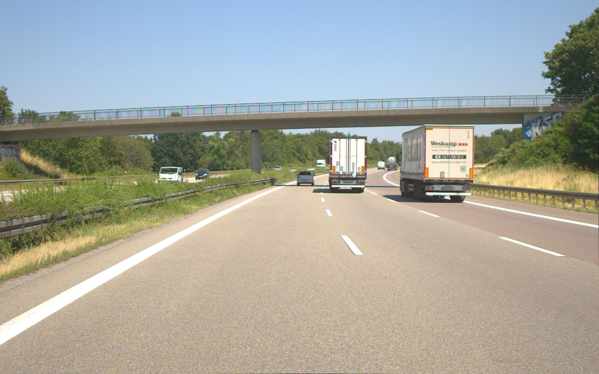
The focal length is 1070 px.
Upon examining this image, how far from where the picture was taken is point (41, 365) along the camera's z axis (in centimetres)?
827

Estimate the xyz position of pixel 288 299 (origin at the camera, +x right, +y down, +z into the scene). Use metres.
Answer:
(-0.10, 1.36, 12.57)

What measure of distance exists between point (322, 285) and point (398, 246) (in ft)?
25.4

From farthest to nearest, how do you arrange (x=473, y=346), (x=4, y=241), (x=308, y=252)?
(x=308, y=252) > (x=4, y=241) > (x=473, y=346)

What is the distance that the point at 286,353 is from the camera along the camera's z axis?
353 inches

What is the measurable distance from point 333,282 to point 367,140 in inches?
2383

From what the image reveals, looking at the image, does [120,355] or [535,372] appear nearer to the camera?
[535,372]

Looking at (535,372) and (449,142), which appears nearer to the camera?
(535,372)

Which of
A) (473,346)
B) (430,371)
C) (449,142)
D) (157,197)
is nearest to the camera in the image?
(430,371)

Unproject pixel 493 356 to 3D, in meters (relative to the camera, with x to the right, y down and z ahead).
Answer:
(1.62, 1.42, 8.85)

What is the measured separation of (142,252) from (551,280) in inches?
308

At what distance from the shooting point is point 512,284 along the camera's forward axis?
14728 mm

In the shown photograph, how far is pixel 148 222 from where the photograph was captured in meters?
28.8

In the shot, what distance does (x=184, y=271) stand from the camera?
52.3 ft

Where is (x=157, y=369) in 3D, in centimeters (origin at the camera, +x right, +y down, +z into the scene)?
(-107, 141, 816)

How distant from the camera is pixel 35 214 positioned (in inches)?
793

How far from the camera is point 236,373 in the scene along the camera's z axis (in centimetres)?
802

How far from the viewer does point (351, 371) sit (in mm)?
8109

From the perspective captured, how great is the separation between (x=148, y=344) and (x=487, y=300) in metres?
4.89

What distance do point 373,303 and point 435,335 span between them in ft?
8.02

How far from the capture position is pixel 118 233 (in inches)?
951

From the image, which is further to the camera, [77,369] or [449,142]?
[449,142]

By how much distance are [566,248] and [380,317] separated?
37.6 feet
